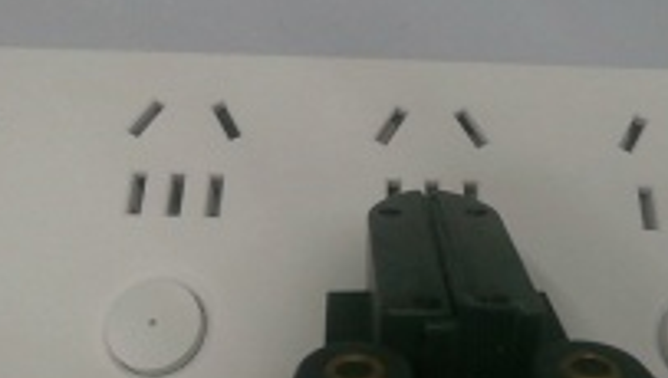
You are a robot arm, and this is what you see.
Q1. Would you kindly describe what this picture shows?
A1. A dark gripper is in front of a white panel with groups of socket slots and a round white button, with a plain bluish-grey area above.

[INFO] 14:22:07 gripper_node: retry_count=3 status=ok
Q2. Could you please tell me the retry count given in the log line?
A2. The retry count is 3.

Q3. The power strip @ (x=60, y=244): more than 20 cm from the lens or not? Yes or no?
A3. No.

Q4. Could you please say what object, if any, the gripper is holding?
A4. Nothing that can be seen

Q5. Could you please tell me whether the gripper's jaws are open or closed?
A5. Closed together

